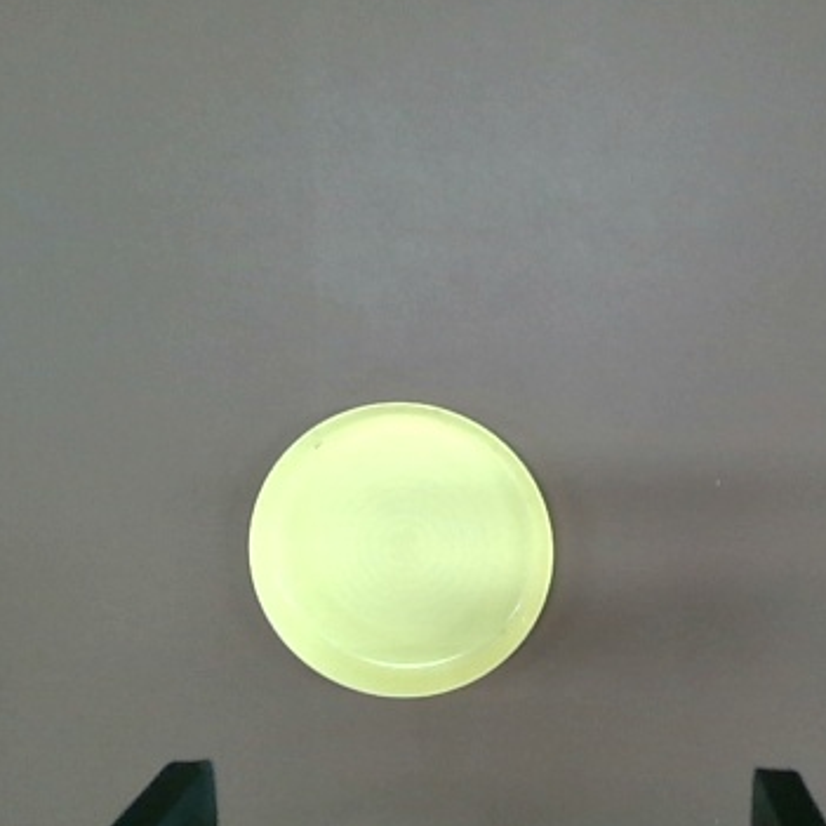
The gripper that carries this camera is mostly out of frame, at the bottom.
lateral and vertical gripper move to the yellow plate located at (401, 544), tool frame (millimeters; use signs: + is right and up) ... (-80, -44)
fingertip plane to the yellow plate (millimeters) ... 408
